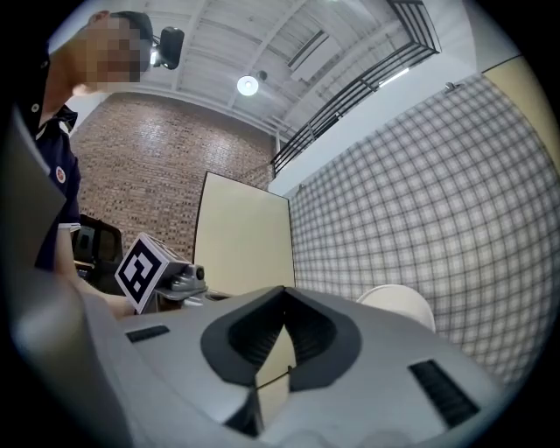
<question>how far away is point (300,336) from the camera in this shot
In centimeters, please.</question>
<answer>8.0 centimeters.</answer>
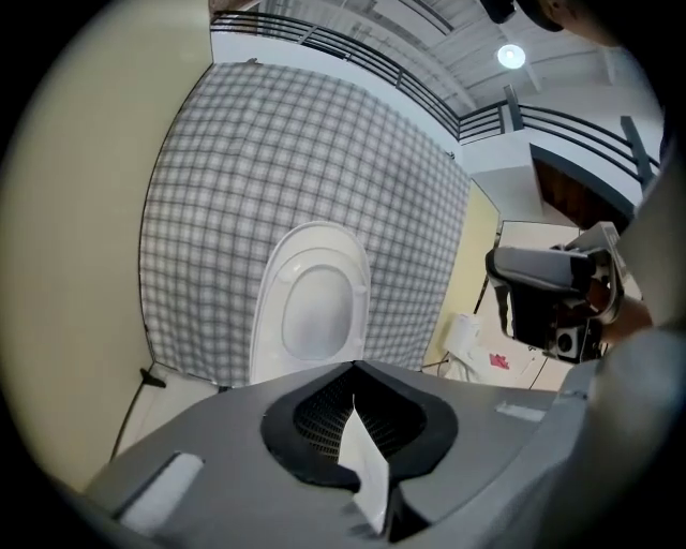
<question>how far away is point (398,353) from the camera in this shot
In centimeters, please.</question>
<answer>104.8 centimeters.</answer>
